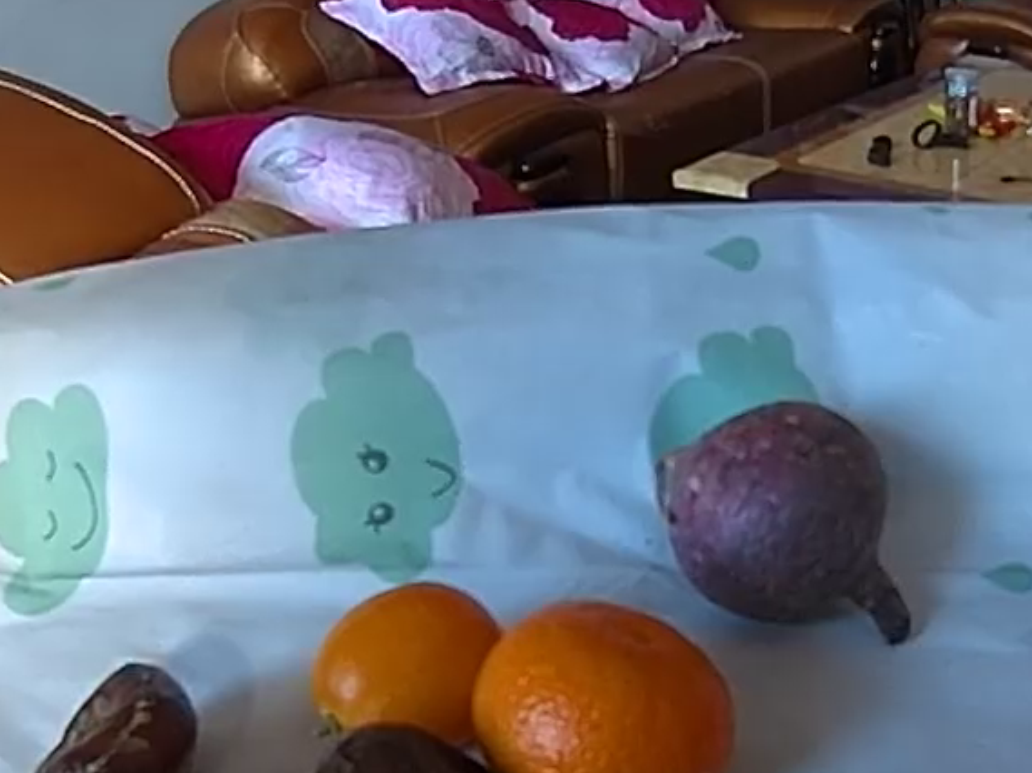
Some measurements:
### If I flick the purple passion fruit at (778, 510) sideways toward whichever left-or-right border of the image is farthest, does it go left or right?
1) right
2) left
2) left

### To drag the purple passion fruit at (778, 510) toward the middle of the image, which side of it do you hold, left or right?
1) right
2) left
2) left

